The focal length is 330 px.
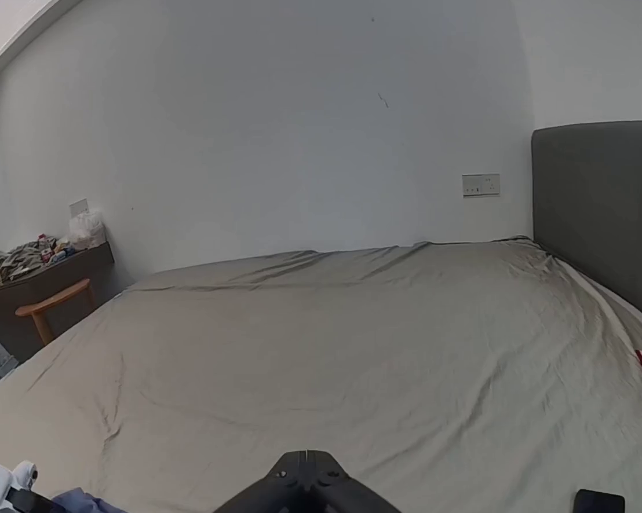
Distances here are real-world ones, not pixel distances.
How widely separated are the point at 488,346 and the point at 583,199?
70.1cm

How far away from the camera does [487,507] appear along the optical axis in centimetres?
28.8

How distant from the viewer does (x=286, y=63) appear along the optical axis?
1.32m

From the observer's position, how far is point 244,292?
1146mm

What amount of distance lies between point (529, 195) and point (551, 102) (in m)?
0.44

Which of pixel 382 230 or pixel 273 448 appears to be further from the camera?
pixel 382 230

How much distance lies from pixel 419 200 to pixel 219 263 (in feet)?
3.29

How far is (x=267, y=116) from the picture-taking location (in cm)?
140.4

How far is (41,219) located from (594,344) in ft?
9.30

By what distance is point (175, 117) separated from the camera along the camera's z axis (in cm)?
145.2

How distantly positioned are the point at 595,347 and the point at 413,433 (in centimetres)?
48.5

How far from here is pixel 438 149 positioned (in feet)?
4.41

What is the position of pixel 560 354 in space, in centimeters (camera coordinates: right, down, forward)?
(50.0, 17.9, 54.5)

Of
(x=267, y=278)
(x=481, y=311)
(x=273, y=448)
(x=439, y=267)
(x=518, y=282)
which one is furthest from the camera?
(x=267, y=278)

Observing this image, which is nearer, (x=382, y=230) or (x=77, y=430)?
(x=77, y=430)

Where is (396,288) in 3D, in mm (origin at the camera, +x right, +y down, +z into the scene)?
(232, 95, 992)

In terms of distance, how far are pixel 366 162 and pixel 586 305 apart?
1011 millimetres

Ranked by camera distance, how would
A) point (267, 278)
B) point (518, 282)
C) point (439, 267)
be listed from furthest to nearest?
point (267, 278), point (439, 267), point (518, 282)

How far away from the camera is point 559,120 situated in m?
1.03

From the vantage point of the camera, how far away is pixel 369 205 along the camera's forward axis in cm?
145.4

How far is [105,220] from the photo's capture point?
1667 mm

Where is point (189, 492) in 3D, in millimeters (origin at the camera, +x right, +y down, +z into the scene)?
(-190, 332, 361)

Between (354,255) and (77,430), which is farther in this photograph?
(354,255)
